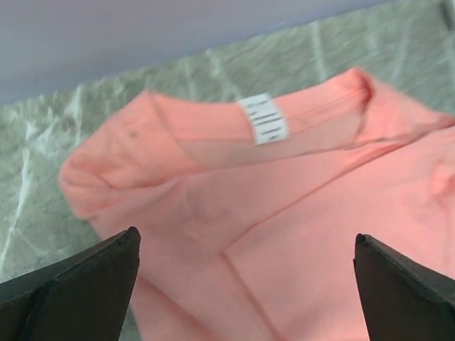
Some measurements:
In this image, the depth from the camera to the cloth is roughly 0.23 m.
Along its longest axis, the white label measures 0.03 m.
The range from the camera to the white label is 0.26 m.
